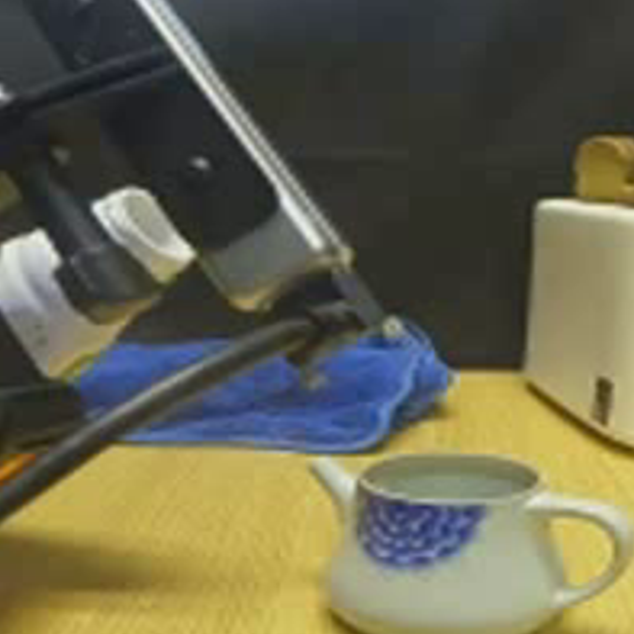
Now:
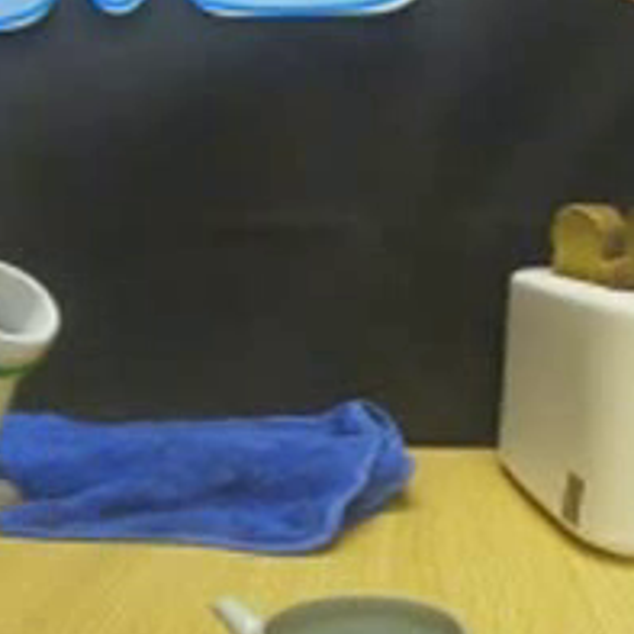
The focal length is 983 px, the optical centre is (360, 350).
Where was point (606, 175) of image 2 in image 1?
[623, 114]
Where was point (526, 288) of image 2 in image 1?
[551, 212]
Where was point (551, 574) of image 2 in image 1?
[585, 467]
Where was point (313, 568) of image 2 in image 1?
[371, 460]
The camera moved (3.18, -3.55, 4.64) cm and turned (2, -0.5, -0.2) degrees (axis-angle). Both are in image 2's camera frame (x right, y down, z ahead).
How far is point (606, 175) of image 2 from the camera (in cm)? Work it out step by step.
Match in image 1: (623, 114)
Lens distortion: too large to triangulate
Depth ≈ 63.2 cm
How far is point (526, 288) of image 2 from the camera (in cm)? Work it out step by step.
Match in image 1: (551, 212)
Lens distortion: too large to triangulate
Depth ≈ 59.1 cm
